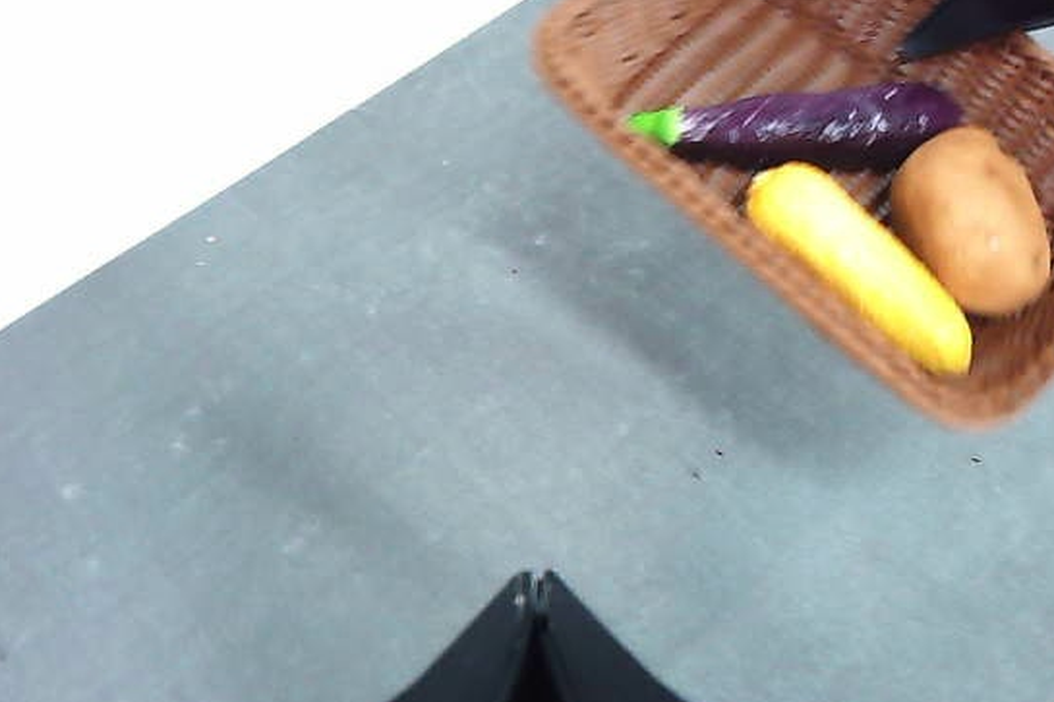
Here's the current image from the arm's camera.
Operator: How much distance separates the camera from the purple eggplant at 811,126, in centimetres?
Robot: Maybe 46.6cm.
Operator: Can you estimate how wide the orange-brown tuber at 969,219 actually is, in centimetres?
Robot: I'd say 6.4cm.
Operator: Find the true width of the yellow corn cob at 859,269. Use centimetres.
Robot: Probably around 3.8cm.
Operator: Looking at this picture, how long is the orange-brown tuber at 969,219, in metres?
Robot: Looks like 0.094m.
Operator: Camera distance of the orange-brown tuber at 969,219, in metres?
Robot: I'd say 0.425m.
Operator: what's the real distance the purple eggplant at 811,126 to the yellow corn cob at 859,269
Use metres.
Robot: Close to 0.093m.
